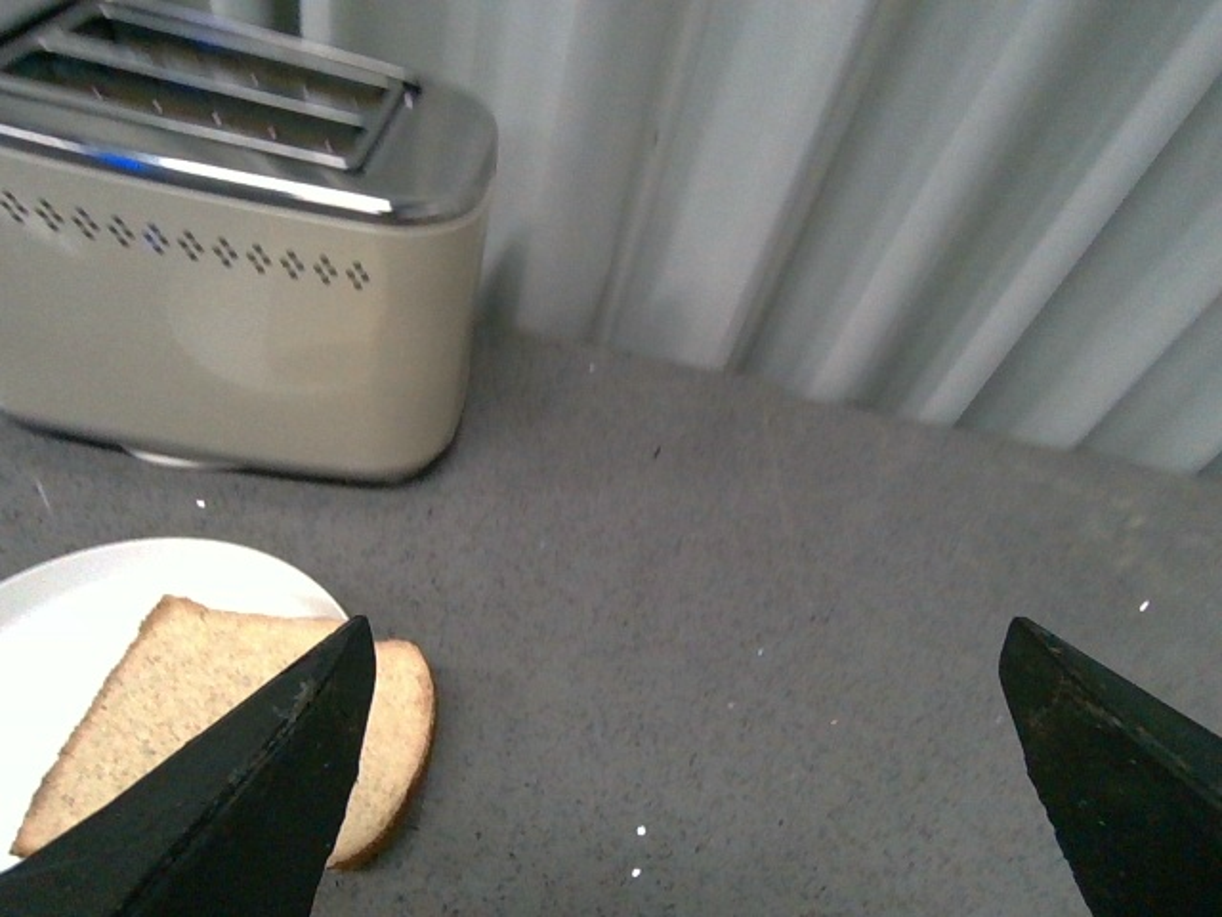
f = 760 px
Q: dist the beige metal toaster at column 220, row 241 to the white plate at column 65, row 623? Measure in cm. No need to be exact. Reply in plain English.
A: Roughly 18 cm in a straight line.
